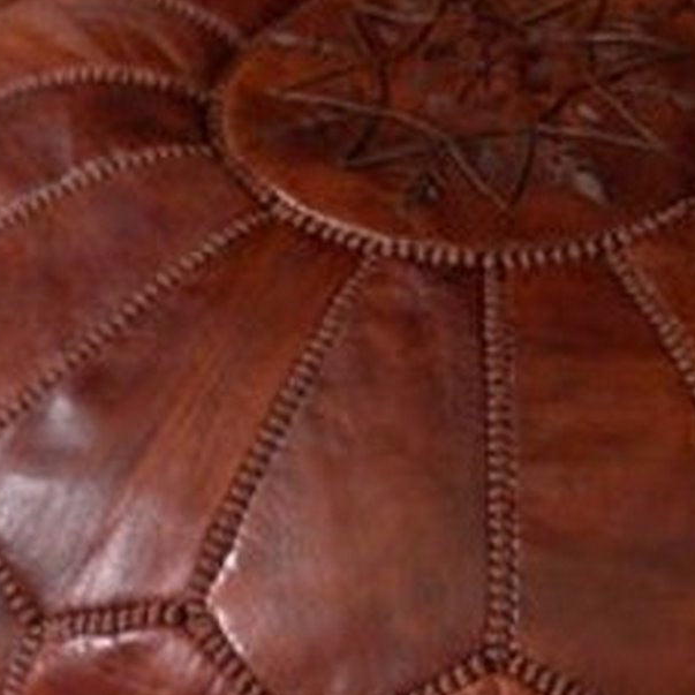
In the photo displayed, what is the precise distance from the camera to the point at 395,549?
26.1 inches

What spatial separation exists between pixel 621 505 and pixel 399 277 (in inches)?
6.8

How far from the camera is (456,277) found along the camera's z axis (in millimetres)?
756

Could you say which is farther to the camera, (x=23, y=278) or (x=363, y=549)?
(x=23, y=278)

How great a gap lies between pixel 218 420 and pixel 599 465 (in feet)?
0.60

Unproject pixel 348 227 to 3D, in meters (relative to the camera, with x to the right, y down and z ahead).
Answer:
(0.00, -0.06, 0.78)

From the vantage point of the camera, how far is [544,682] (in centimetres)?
63

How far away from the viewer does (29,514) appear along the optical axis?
715 millimetres

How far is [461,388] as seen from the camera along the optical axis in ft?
2.33

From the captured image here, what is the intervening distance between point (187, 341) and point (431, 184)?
0.52 feet

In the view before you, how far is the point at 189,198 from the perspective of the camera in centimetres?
81

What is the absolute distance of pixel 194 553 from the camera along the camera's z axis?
0.68 meters

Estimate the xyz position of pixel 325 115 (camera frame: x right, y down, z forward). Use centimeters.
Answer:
(-1, -13, 84)

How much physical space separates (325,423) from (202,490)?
2.6 inches

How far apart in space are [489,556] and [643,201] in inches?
9.3

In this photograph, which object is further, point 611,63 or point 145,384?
point 611,63

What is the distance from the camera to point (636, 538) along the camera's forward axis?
66cm

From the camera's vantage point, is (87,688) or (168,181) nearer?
(87,688)

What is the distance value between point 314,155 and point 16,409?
0.21 metres

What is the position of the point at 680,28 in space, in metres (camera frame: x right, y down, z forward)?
(0.20, -0.20, 0.91)

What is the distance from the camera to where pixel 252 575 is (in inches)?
26.4
